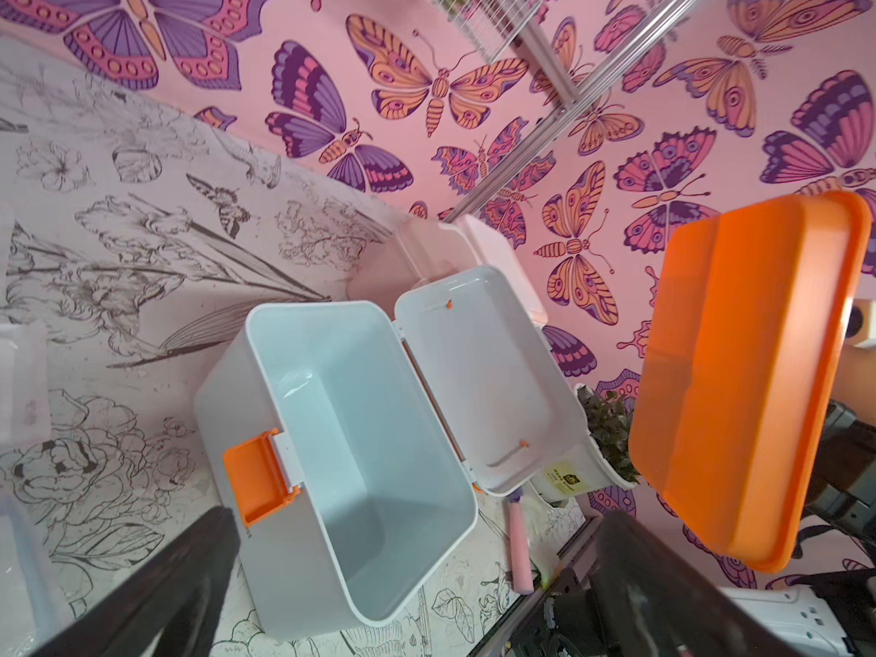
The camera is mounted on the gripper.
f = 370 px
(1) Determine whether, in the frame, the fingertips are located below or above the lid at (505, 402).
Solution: Below
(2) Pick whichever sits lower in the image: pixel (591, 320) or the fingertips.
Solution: The fingertips
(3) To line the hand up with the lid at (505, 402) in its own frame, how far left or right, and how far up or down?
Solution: 10.0 centimetres to the right / 18.6 centimetres down
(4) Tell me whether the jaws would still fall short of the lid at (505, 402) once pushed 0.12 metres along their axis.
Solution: Yes
